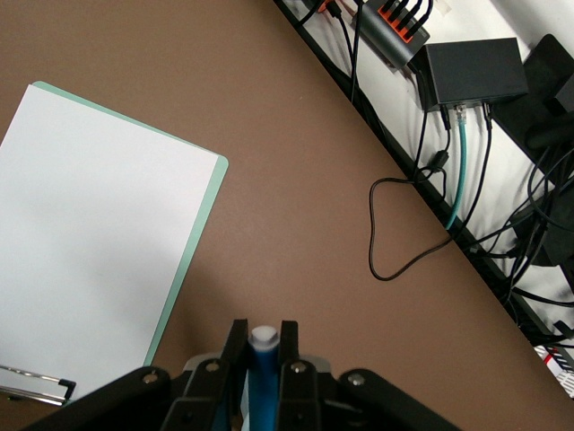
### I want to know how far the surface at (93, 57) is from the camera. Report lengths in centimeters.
The distance between the lens and the surface at (93, 57) is 38 cm.

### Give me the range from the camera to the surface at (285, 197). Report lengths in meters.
The distance between the lens and the surface at (285, 197) is 0.43 m.

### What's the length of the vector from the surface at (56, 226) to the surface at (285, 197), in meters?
Measured point to point, the surface at (56, 226) and the surface at (285, 197) are 0.25 m apart.

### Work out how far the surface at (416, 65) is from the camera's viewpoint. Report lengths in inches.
Along the camera's viewing axis, the surface at (416, 65) is 18 in out.

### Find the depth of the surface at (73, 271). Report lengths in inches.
Relative to the camera, the surface at (73, 271) sits at a depth of 14 in.

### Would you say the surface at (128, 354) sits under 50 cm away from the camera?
Yes

